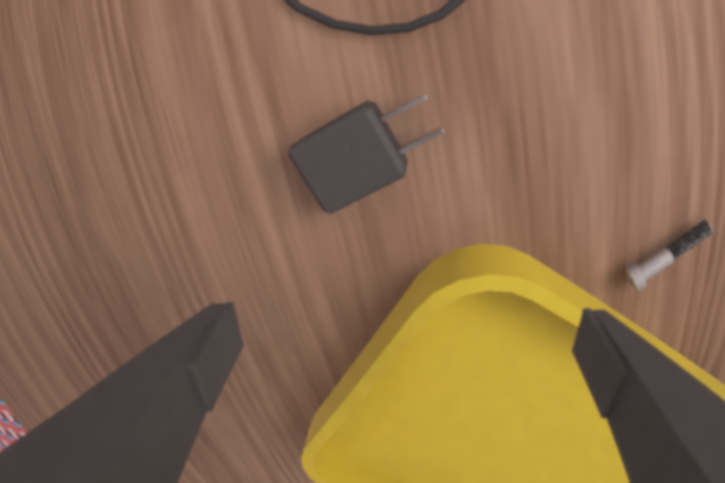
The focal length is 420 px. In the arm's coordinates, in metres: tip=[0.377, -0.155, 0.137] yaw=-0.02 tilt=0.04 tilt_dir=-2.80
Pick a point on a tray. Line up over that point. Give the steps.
Tray: pixel (475, 384)
Going straight down, the gripper lands at: (417, 213)
Error right in the image ≈ 0.031 m
Error up in the image ≈ -0.087 m
Image right, in the arm's axes = (cos(yaw), sin(yaw)) = (cos(-0.02), sin(-0.02)) = (1.000, -0.020)
Image up, in the arm's axes = (-sin(yaw), cos(yaw)) = (0.020, 1.000)
Move = error right * image right + error up * image up = 0.031 * (1.000, -0.020) + (-0.087) * (0.020, 1.000) = (0.029, -0.088) m
Target = tip + move = (0.377, -0.155) + (0.029, -0.088) = (0.406, -0.243) m
Distance to move = sqrt(0.029^2 + (-0.088)^2) = 0.093 m
Lined up already (within 0.02 m)? 0.093 >= 0.02, so no
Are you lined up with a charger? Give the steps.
Charger: pixel (353, 154)
Going straight down, the gripper lands at: (417, 213)
Error right in the image ≈ -0.021 m
Error up in the image ≈ 0.027 m
Image right, in the arm's axes = (cos(yaw), sin(yaw)) = (cos(-0.02), sin(-0.02)) = (1.000, -0.020)
Image up, in the arm's axes = (-sin(yaw), cos(yaw)) = (0.020, 1.000)
Move = error right * image right + error up * image up = -0.021 * (1.000, -0.020) + 0.027 * (0.020, 1.000) = (-0.020, 0.027) m
Target = tip + move = (0.377, -0.155) + (-0.020, 0.027) = (0.357, -0.128) m
Distance to move = sqrt((-0.020)^2 + 0.027^2) = 0.034 m
Lined up (within 0.02 m)? 0.034 >= 0.02, so no
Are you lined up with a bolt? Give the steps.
Bolt: pixel (667, 255)
Going straight down, the gripper lands at: (417, 213)
Error right in the image ≈ 0.107 m
Error up in the image ≈ -0.011 m
Image right, in the arm's axes = (cos(yaw), sin(yaw)) = (cos(-0.02), sin(-0.02)) = (1.000, -0.020)
Image up, in the arm's axes = (-sin(yaw), cos(yaw)) = (0.020, 1.000)
Move = error right * image right + error up * image up = 0.107 * (1.000, -0.020) + (-0.011) * (0.020, 1.000) = (0.107, -0.013) m
Target = tip + move = (0.377, -0.155) + (0.107, -0.013) = (0.484, -0.168) m
Distance to move = sqrt(0.107^2 + (-0.013)^2) = 0.108 m
Lined up (within 0.02 m)? 0.108 >= 0.02, so no
